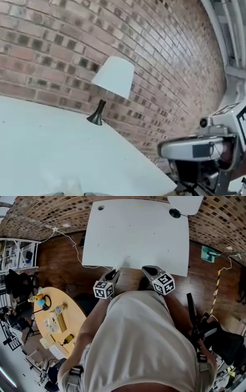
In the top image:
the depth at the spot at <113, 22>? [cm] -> 74.5 centimetres
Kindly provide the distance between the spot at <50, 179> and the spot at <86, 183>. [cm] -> 8.1 centimetres
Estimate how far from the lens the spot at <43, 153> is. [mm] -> 232 millimetres
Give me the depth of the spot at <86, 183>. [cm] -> 22.1 centimetres
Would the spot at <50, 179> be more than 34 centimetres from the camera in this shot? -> no
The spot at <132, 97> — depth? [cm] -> 100.0 centimetres
